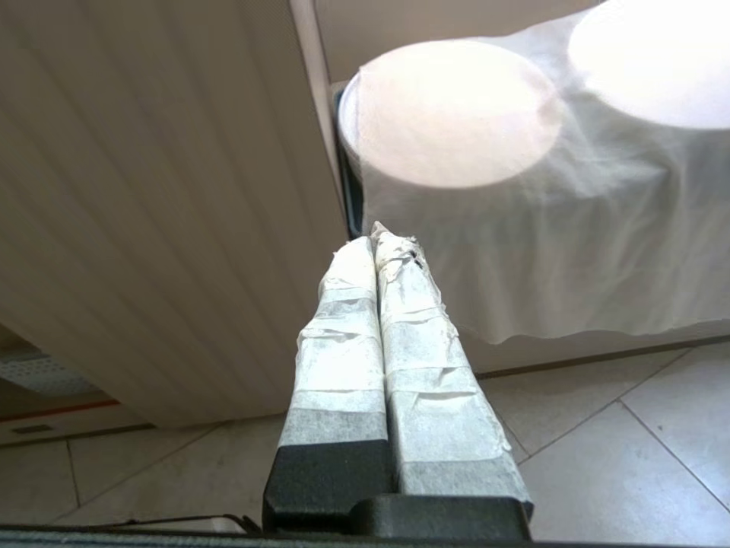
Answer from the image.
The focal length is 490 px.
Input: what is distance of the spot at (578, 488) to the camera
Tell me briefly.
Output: The camera is 0.74 m from the spot at (578, 488).
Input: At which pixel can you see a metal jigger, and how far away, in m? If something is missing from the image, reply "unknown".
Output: unknown
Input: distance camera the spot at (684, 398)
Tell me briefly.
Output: The camera is 0.80 m from the spot at (684, 398).
